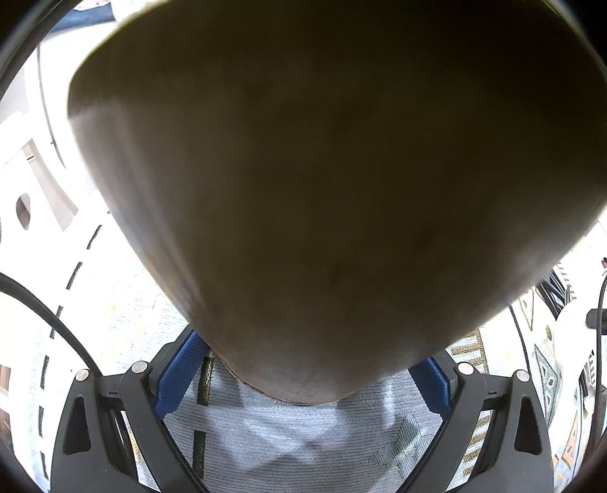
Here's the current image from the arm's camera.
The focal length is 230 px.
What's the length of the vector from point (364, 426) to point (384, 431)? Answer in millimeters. 13mm.
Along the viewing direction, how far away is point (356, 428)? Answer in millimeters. 94mm.
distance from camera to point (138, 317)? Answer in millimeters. 122mm.
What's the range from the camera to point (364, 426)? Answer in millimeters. 95mm.
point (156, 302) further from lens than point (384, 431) Yes.
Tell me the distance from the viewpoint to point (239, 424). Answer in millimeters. 92mm.
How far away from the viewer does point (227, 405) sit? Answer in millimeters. 96mm.
